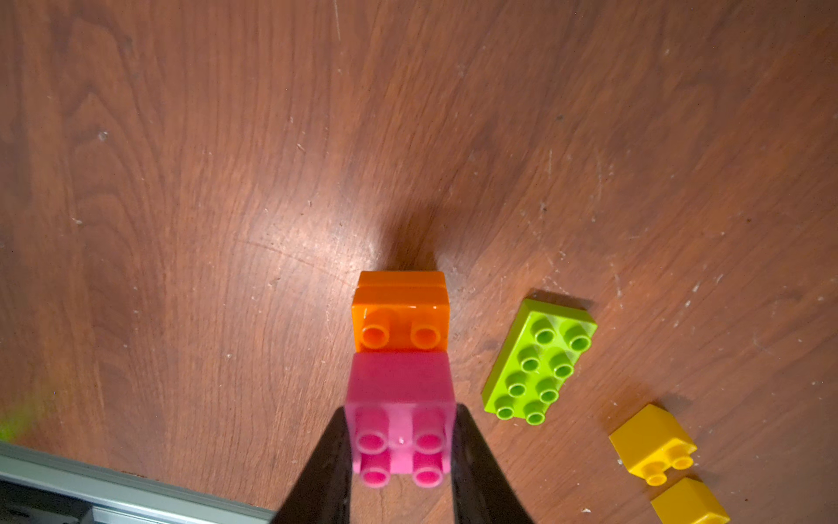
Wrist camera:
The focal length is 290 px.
If a sensor reports each object's distance from the lens in meters, which reading would be lower, the long green brick near 551,332 or the pink brick near 400,408?
the pink brick
To stop the pink brick near 400,408 from being pushed sideways into the long green brick near 551,332, which side of the pink brick near 400,408 should a stopper go on, left or right, as the camera sees it?
right
Of the pink brick near 400,408 or the long green brick near 551,332, which one would someone be wrong to call the one on the left in this photo?
the long green brick
With depth measured from the camera, does `depth(the long green brick near 551,332) > depth(the pink brick near 400,408)` hold?
yes
